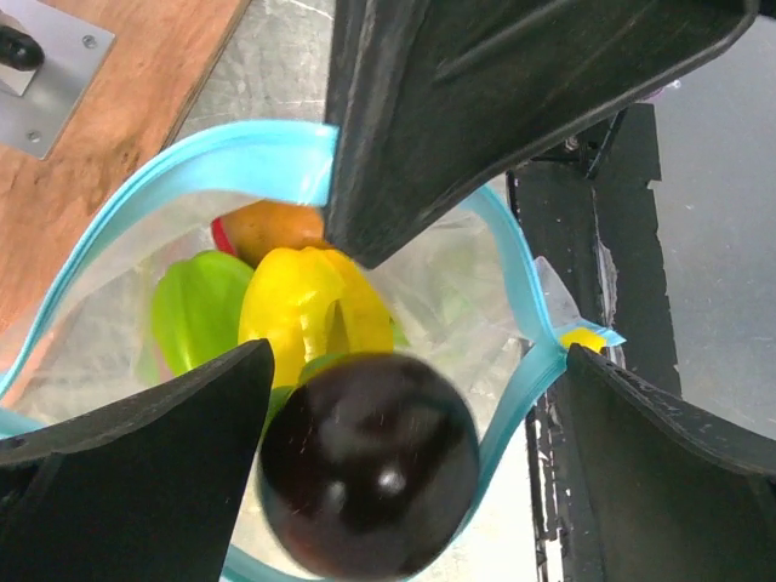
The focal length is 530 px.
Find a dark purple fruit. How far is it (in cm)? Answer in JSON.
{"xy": [367, 454], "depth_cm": 12.4}
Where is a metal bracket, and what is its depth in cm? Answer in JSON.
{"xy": [7, 103], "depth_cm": 33.5}
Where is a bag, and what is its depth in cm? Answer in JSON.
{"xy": [478, 302], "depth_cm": 38.0}
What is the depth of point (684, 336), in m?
0.400
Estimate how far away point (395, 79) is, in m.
0.075
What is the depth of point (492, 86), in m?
0.084
